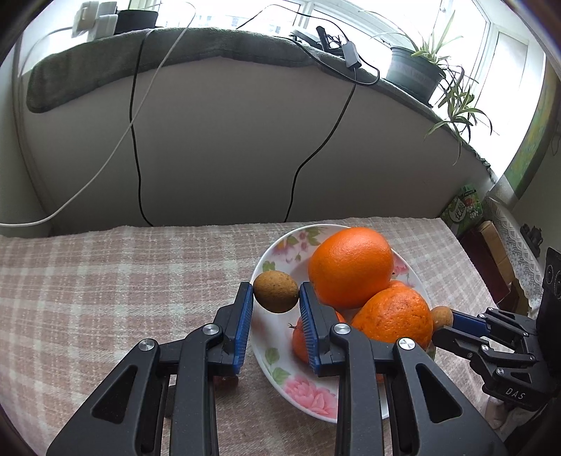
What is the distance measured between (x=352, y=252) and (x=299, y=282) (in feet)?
0.178

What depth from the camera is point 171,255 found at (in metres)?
0.178

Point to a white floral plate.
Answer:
(281, 351)

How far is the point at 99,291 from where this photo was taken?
131mm

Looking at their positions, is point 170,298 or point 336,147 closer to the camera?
point 170,298

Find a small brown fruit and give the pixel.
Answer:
(276, 291)

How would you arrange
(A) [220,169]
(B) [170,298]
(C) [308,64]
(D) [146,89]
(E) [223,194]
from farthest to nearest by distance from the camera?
(E) [223,194], (A) [220,169], (C) [308,64], (D) [146,89], (B) [170,298]

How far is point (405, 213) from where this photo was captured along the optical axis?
558 millimetres

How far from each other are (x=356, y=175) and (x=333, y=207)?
0.083 m

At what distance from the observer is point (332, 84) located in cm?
24.7

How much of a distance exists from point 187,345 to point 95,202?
0.330 metres

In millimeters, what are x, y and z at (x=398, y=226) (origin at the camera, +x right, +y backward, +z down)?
(195, -306, -11)

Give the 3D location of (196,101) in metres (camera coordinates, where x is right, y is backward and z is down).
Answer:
(-0.098, -0.216, -0.162)

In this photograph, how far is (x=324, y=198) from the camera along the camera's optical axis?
1.335 ft

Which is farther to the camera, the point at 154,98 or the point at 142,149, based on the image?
the point at 142,149

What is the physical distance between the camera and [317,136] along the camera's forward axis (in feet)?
1.003

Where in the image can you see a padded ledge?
(210,46)

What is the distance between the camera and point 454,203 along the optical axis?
605 millimetres

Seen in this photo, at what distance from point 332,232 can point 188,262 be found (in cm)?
13.7

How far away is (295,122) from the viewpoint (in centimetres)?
27.8
